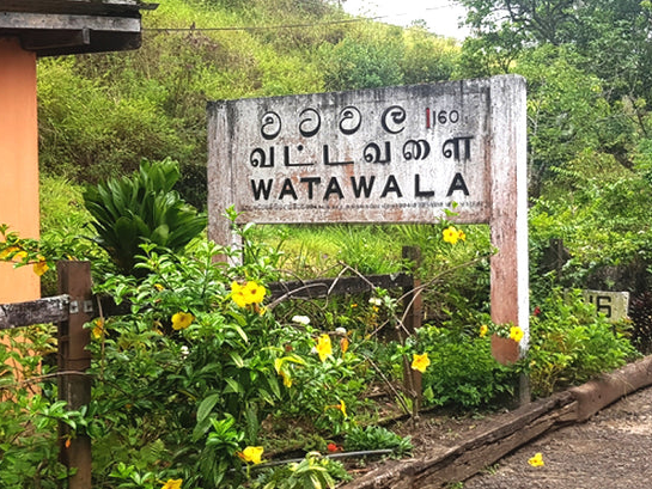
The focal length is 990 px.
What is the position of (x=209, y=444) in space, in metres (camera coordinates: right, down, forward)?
(-0.42, 0.72, 3.63)

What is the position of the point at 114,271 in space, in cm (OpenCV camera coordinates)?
(-86, 11, 413)

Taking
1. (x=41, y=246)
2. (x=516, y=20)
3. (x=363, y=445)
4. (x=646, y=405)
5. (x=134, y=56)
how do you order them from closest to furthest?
(x=41, y=246)
(x=363, y=445)
(x=646, y=405)
(x=134, y=56)
(x=516, y=20)

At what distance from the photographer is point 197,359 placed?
3735 mm

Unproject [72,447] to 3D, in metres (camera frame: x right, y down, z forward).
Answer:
(-0.89, 0.72, 3.60)

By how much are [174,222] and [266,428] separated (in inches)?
63.0

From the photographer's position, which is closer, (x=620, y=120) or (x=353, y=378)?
(x=353, y=378)

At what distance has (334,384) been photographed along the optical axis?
440 cm

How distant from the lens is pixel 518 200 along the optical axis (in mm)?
5958

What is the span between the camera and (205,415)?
11.8 ft

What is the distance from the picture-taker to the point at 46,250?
159 inches

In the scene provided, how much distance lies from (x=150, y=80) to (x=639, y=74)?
14.5m

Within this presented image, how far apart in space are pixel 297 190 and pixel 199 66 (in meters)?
19.1

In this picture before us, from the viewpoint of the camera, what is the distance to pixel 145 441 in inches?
166

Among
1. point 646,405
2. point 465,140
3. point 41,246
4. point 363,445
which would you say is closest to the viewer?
point 41,246

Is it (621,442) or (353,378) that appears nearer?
(353,378)

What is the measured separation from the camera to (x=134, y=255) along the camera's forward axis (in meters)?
4.05

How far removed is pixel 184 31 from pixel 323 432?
23729 millimetres

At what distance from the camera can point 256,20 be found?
38797mm

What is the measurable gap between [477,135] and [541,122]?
16.8 metres

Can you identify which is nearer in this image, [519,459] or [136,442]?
[136,442]

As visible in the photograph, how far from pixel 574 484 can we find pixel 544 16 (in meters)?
25.8

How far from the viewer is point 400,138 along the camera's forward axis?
21.2 ft
